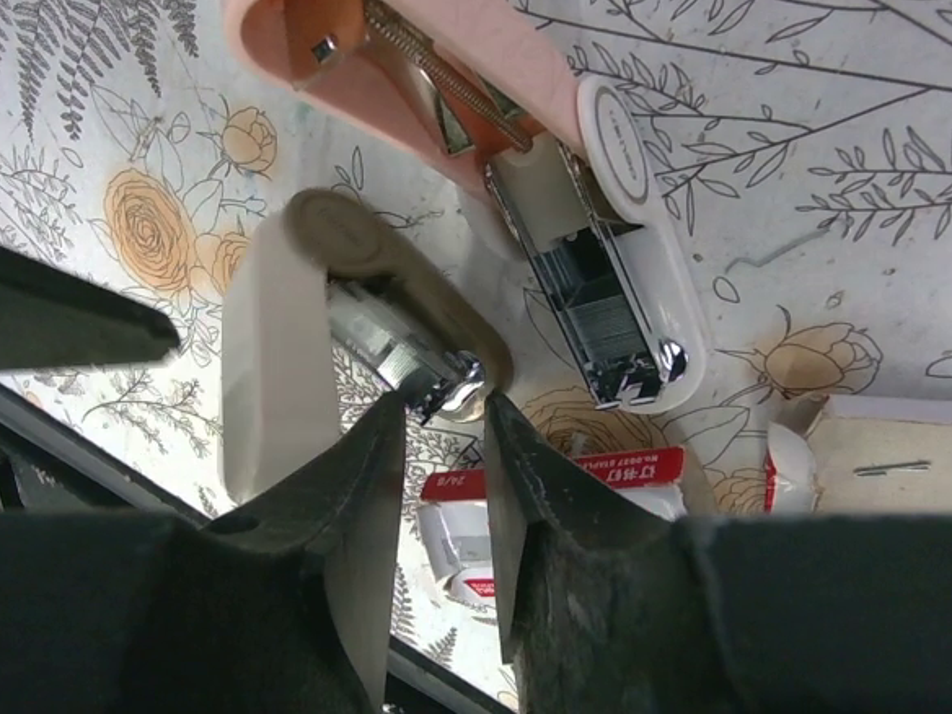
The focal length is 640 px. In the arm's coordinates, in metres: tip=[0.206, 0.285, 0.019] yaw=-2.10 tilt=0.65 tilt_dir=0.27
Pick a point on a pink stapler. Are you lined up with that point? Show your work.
Pink stapler: at (374, 22)
Going straight down, the gripper lands at: (444, 409)
Error right in the picture ≈ 0.014 m (measured in the arm's xy plane; from this camera angle, the point appears left of the landing spot)
Error up in the picture ≈ 0.081 m
Picture right, in the arm's axes = (cos(yaw), sin(yaw)) = (cos(-2.10), sin(-2.10)) = (-0.505, -0.863)
Picture up, in the arm's axes = (-sin(yaw), cos(yaw)) = (0.863, -0.505)
Move = error right × picture right + error up × picture up = 0.014 × (-0.505, -0.863) + 0.081 × (0.863, -0.505) = (0.063, -0.053) m
New position = tip + move = (0.206, 0.285) + (0.063, -0.053) = (0.269, 0.232) m
Distance to move = √(0.063² + (-0.053)²) = 0.082 m
Lined up (within 0.02 m)? 0.082 ≥ 0.02, so no
